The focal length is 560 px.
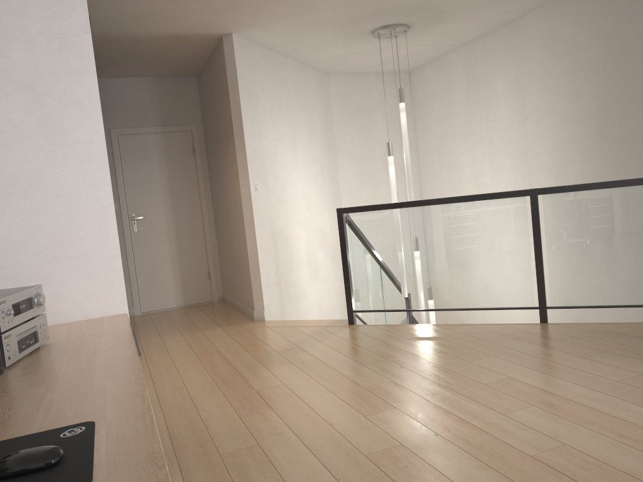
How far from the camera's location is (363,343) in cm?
411

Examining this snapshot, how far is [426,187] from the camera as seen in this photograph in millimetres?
7598

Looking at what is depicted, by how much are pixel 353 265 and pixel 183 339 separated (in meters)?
1.62

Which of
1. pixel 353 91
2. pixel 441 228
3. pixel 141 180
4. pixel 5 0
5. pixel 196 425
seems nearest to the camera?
pixel 5 0

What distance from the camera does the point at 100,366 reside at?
1.31 metres

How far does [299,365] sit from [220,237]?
311cm

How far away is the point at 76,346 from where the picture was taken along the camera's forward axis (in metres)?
1.56

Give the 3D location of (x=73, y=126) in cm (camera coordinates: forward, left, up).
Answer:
(195, 87, 40)

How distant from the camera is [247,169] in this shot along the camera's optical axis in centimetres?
522

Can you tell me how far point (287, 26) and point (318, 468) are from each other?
4057 millimetres

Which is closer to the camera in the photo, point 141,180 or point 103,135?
point 103,135

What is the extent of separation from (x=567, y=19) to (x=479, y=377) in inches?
144

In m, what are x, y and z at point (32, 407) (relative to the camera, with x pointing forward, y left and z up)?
(1.05, 0.55, -0.32)

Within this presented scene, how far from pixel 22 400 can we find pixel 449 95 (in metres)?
6.49

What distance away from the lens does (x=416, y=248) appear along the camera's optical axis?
14.7 ft

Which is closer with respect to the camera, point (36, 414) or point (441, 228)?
point (36, 414)

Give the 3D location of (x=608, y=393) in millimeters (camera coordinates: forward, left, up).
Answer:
(2712, -1399, -742)

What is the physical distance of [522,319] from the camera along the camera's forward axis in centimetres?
613

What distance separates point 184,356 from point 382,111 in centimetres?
455

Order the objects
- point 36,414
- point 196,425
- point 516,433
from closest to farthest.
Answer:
point 36,414
point 516,433
point 196,425

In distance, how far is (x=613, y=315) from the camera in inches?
197

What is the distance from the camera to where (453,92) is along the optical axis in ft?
22.2

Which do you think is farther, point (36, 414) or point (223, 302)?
point (223, 302)
